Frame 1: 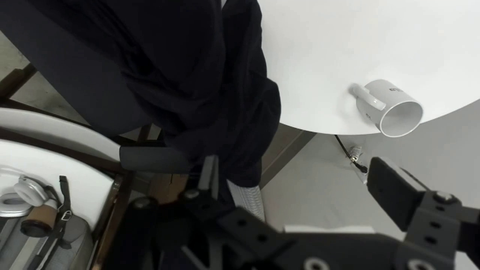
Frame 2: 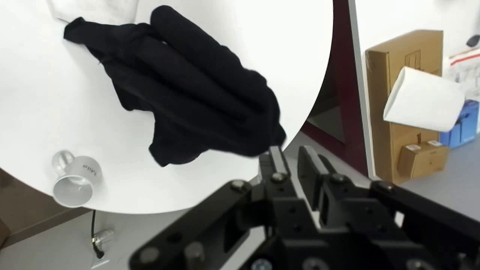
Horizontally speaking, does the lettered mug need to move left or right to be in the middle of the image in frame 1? left
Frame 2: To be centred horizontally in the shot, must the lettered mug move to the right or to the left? right
